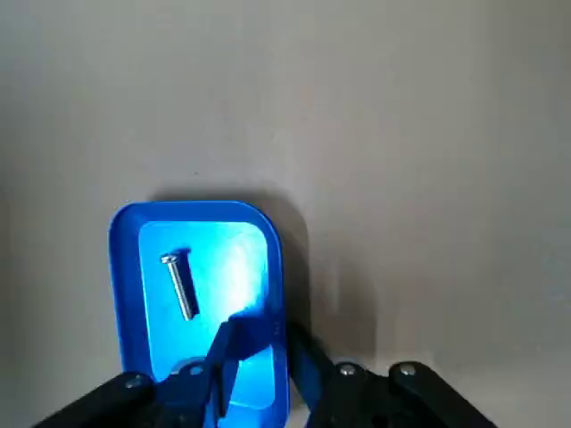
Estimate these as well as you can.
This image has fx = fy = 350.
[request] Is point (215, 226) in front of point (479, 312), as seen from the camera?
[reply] No
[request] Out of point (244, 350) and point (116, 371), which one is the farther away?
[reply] Point (116, 371), it's more distant.
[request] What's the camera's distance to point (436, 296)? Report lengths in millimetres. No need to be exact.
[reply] It's about 130 mm away.
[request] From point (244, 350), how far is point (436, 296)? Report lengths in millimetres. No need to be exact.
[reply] It's about 87 mm.
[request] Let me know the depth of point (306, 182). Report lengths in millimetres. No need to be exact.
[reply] 141 mm, roughly.
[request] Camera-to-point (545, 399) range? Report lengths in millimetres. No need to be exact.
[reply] I'd say 122 mm.
